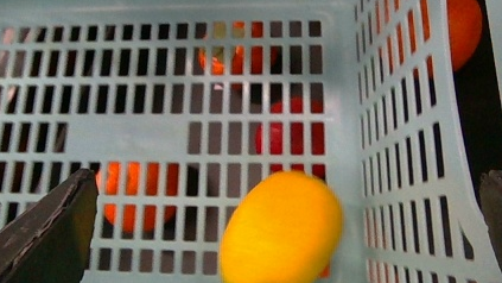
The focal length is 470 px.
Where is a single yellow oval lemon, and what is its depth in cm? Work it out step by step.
Location: (280, 234)
Edge pixels: (229, 219), (329, 264)
Apparent span = sqrt((329 - 229)^2 + (264 - 219)^2) = 110 px
Physical span: about 6.3 cm
Distance = focal length * physical span / apparent span = 470 * 6.3 / 110 = 26.9 cm
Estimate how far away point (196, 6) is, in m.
0.362
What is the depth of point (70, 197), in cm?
8.8
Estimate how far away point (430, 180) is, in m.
0.202
